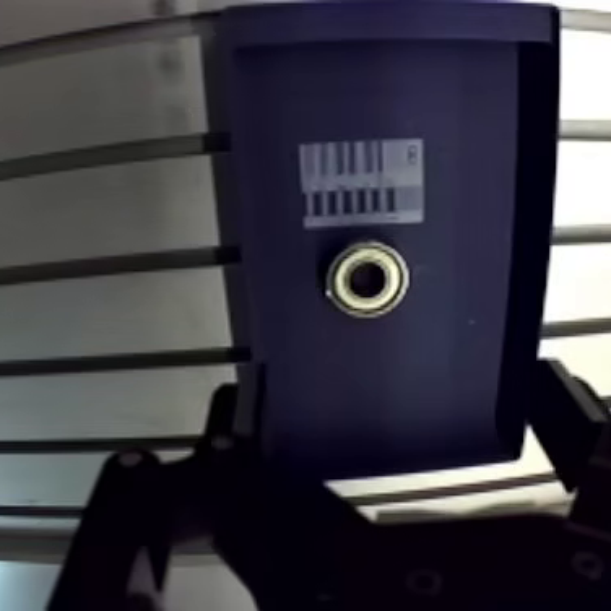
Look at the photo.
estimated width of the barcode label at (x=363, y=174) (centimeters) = 3.4
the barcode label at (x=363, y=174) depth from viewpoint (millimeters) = 249
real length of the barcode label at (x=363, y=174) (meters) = 0.050
